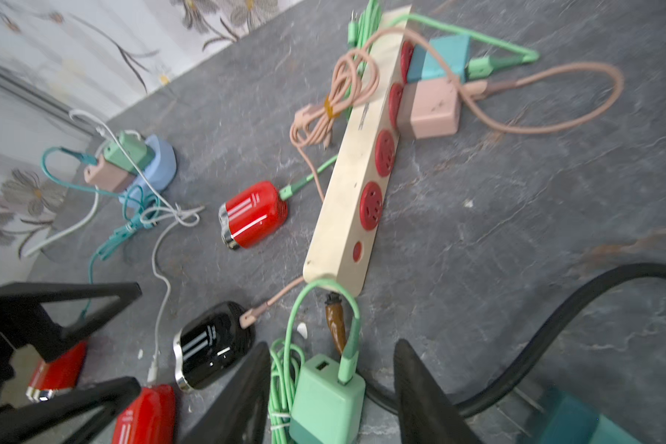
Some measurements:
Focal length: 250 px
(1) What is the green charger at (324, 399)'s position relative to the fingertips, in the tool frame, in centimeters?
Solution: Left by 0.3 cm, down by 7.6 cm, forward by 2.8 cm.
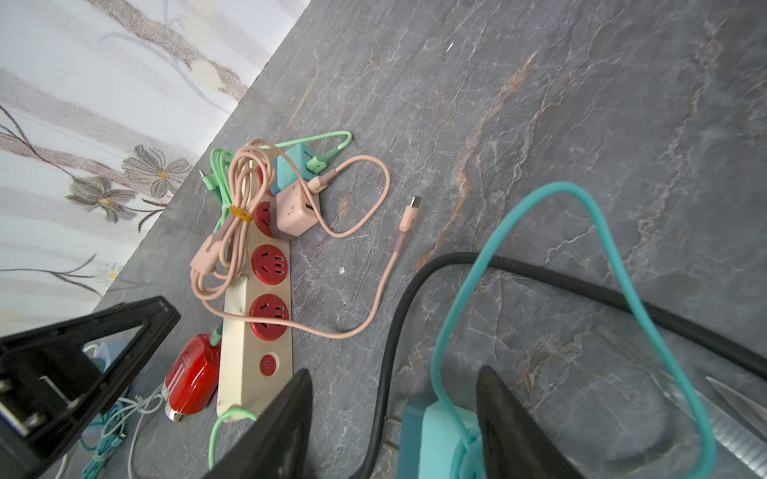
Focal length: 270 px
(2) What is the teal charger at (436, 439)'s position relative to the fingertips, in the tool frame, in centimeters?
Solution: Right by 2.2 cm, down by 5.6 cm, forward by 1.3 cm.
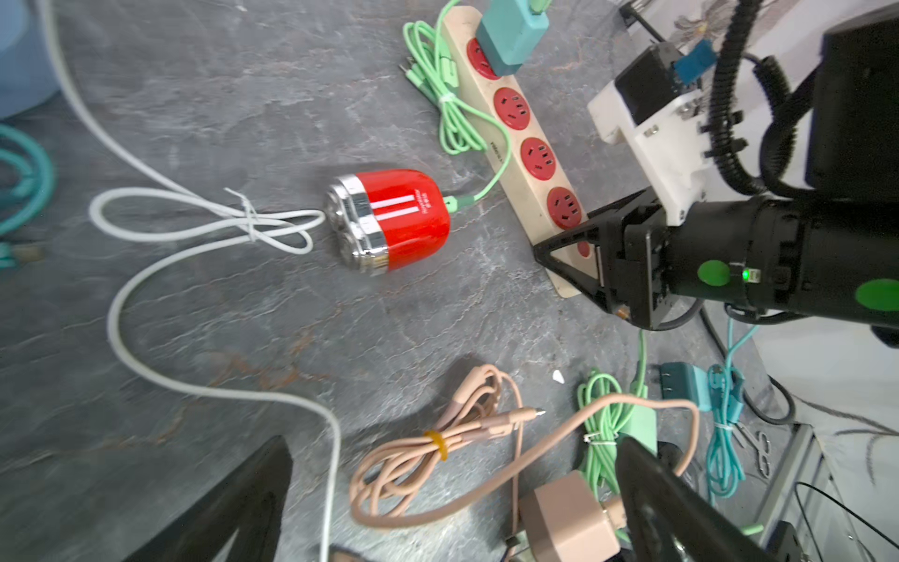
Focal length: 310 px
(3) What is the teal adapter at (510, 29)'s position relative to the fingertips, in the tool frame, in centimeters?
Solution: Right by 3.9 cm, up by 13.5 cm, forward by 21.8 cm.
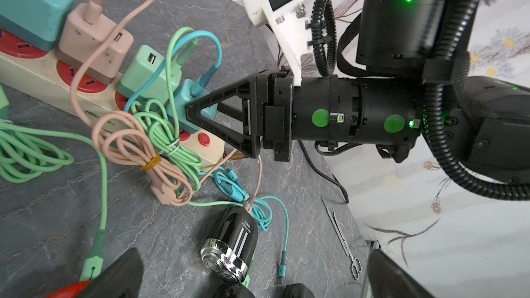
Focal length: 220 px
(4) What is the power strip at (44, 67)'s position relative to the fingertips, in the tool frame, in centimeters?
Solution: Left by 16.2 cm, up by 5.7 cm, forward by 11.1 cm.
